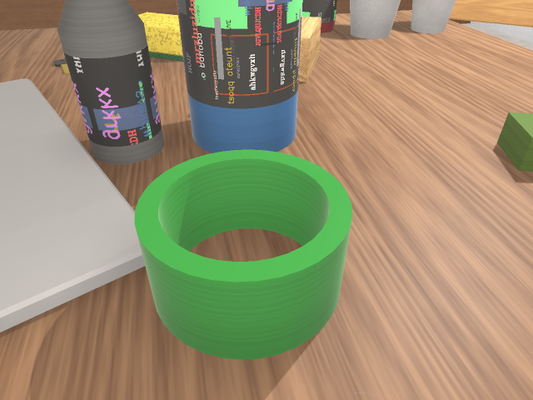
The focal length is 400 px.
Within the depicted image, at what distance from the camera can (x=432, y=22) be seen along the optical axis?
1.975 ft

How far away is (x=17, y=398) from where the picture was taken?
15.5 centimetres

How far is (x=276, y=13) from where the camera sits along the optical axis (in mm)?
252

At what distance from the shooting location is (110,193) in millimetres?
246

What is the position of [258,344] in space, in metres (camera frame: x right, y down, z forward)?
(-0.003, 0.059, 0.163)

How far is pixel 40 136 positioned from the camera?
0.308 meters

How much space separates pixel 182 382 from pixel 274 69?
202 mm

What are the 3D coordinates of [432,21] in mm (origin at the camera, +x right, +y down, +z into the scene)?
(251, -270, 600)

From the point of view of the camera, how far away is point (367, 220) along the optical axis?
0.802 feet

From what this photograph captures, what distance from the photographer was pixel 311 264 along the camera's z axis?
0.483ft

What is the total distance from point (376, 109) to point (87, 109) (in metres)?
0.252

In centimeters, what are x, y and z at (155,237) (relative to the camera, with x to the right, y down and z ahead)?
(-4.4, 1.5, 15.9)

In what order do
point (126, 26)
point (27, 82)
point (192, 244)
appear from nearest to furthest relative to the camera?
point (192, 244), point (126, 26), point (27, 82)

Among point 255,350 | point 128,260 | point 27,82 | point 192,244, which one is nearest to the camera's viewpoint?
point 255,350

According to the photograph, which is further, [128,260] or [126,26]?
[126,26]

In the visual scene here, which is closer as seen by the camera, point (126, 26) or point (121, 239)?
point (121, 239)

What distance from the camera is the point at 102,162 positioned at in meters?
0.300

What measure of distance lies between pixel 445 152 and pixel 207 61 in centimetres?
19.5

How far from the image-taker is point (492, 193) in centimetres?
26.7

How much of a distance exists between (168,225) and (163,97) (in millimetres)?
248

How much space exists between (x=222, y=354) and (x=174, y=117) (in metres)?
0.252

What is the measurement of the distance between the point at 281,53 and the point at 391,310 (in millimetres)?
179

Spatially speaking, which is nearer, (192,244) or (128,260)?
(128,260)
